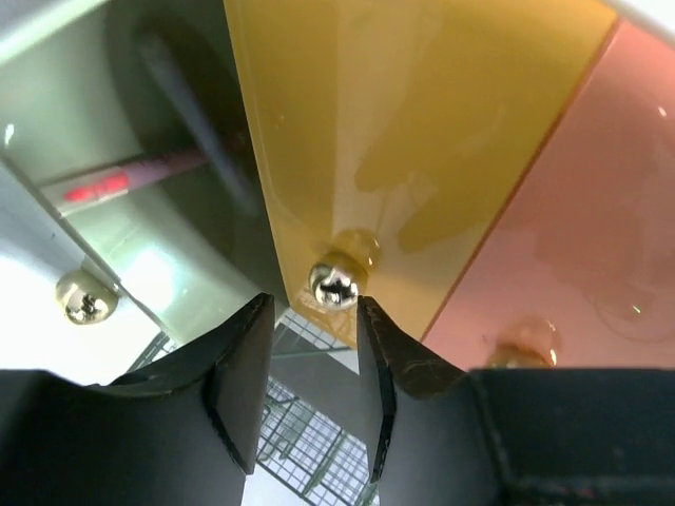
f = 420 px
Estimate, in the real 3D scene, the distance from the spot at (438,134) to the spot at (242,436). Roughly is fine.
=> 9 cm
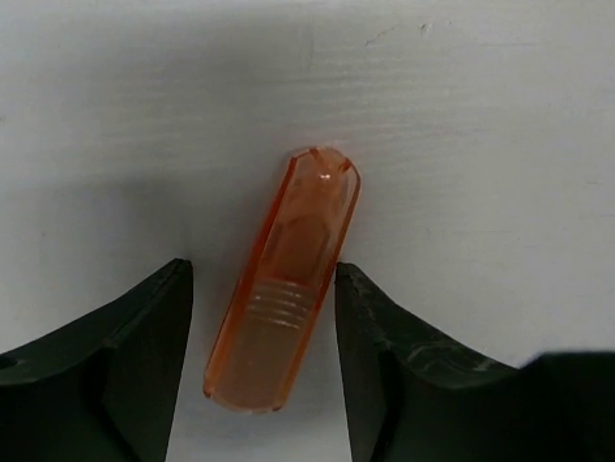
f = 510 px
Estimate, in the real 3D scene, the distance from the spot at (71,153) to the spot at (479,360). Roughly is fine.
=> 11 cm
